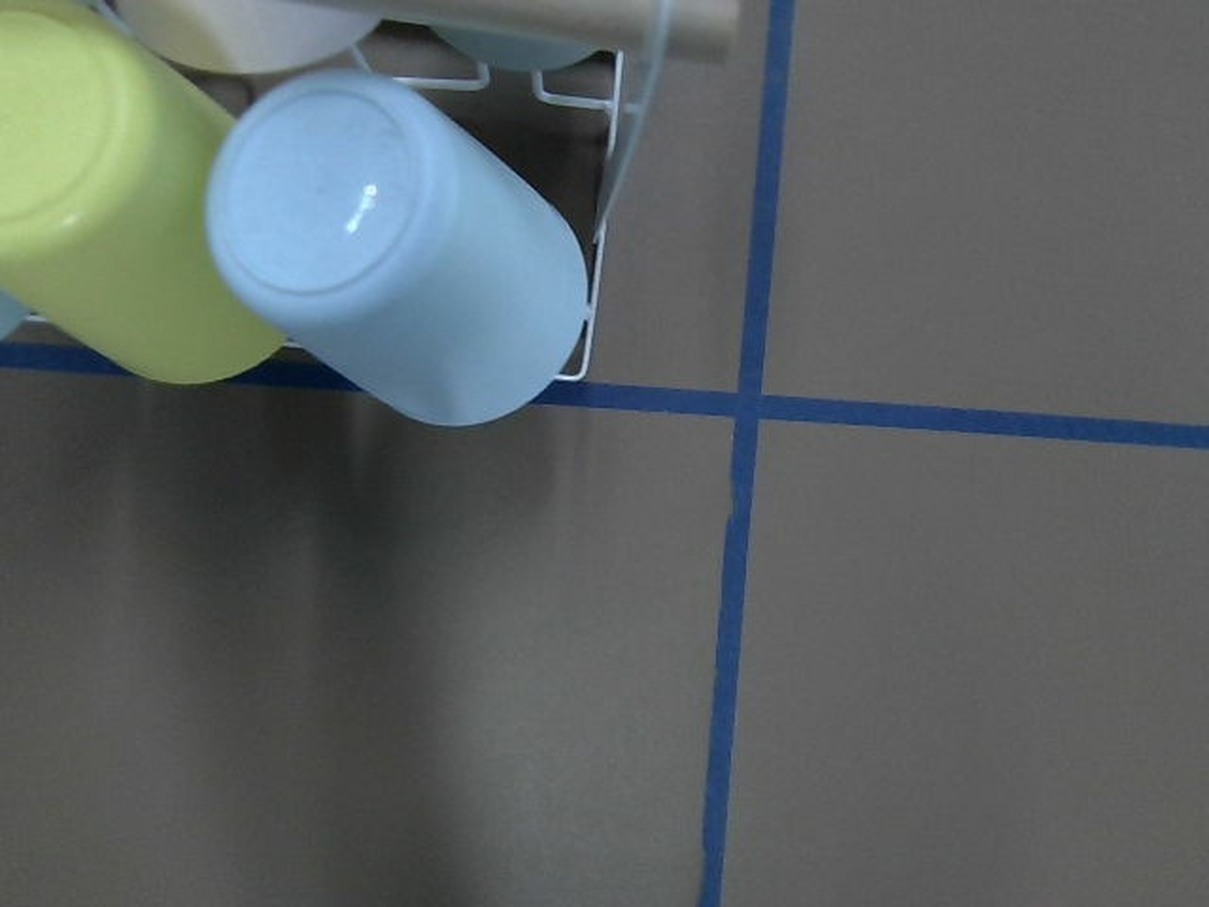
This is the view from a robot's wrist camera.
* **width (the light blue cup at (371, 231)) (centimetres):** 5.9
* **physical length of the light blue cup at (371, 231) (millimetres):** 100
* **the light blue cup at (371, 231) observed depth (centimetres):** 17.5
